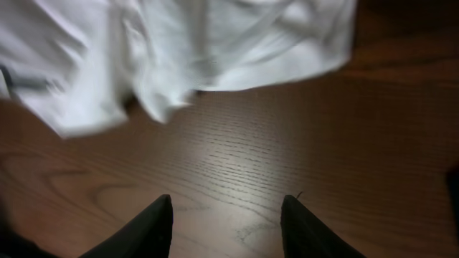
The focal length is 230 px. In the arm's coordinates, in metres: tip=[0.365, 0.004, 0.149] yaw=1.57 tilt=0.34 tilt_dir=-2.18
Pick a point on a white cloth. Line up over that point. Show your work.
White cloth: at (156, 49)
Where the gripper would land: (270, 126)
Gap right in the image ≈ -0.128 m
Gap up in the image ≈ 0.080 m
Image right, in the arm's axes = (cos(yaw), sin(yaw)) = (cos(1.57), sin(1.57)) = (0.001, 1.000)
Image up, in the arm's axes = (-sin(yaw), cos(yaw)) = (-1.000, 0.001)
Move = gap right × image right + gap up × image up = -0.128 × (0.001, 1.000) + 0.080 × (-1.000, 0.001) = (-0.080, -0.128) m
New position = tip + move = (0.365, 0.004) + (-0.080, -0.128) = (0.285, -0.124) m
Distance to move = √((-0.080)² + (-0.128)²) = 0.151 m
Lined up before the move (within 0.02 m)? 0.151 ≥ 0.02, so no
